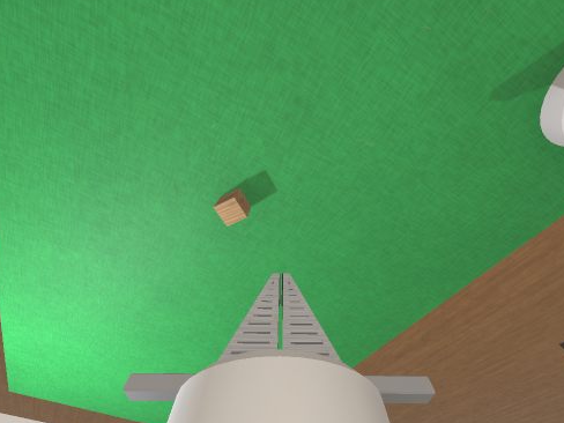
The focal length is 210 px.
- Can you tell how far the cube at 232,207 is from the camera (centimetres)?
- 20.9 centimetres
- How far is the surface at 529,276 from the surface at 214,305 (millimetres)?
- 1972 millimetres
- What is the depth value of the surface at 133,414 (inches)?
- 19.8 inches
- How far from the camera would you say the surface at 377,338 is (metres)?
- 0.338 metres
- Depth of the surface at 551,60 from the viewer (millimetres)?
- 166 millimetres
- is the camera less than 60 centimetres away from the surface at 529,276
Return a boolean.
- false
